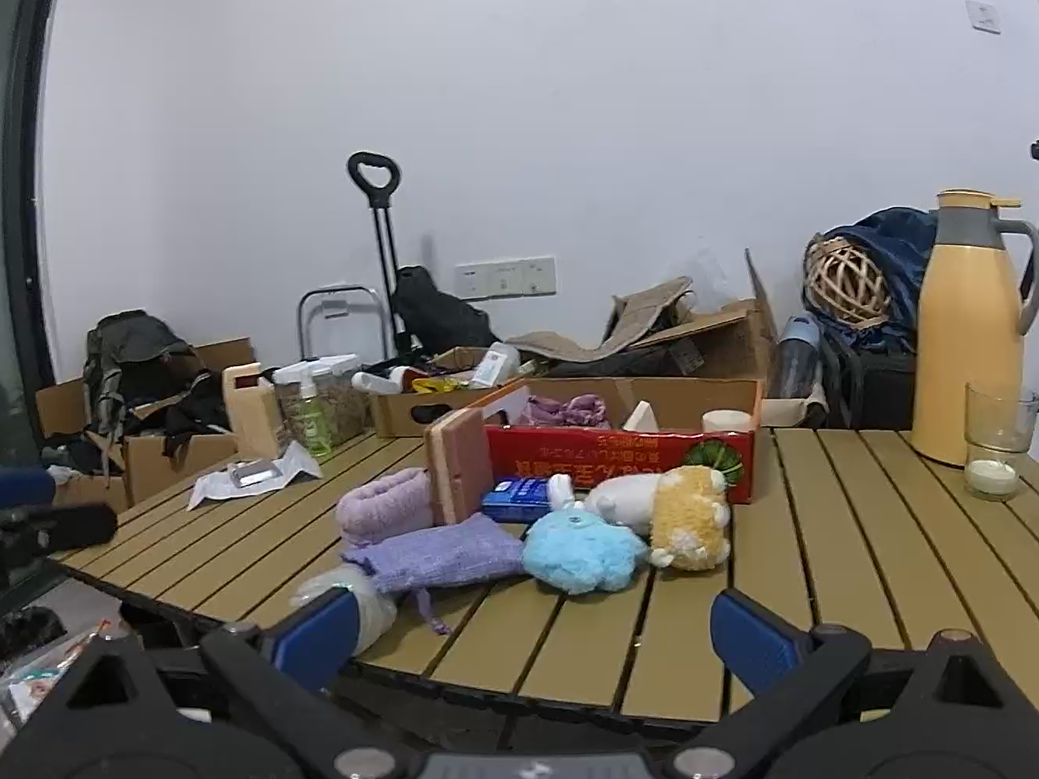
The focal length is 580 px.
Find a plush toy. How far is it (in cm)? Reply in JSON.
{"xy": [689, 506], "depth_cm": 41.0}
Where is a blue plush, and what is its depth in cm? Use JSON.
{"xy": [573, 551], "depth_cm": 40.0}
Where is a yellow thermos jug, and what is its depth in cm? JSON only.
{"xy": [973, 323], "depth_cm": 46.7}
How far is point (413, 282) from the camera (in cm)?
117.4
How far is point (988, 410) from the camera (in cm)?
42.7
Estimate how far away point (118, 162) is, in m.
1.46
